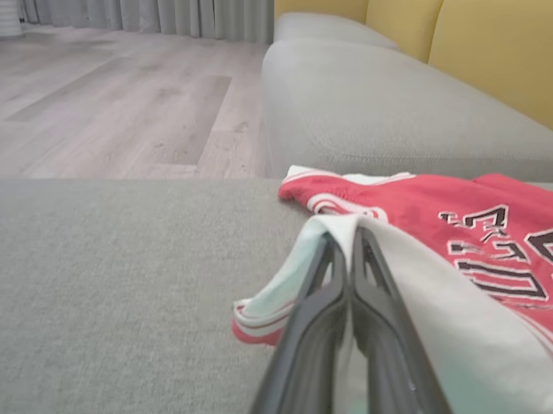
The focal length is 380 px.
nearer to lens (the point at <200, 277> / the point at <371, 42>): point at <200, 277>
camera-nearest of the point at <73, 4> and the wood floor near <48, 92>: wood floor near <48, 92>
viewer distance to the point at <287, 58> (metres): 1.12
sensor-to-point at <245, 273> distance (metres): 0.26
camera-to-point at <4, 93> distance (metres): 1.74
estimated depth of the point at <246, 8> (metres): 3.25
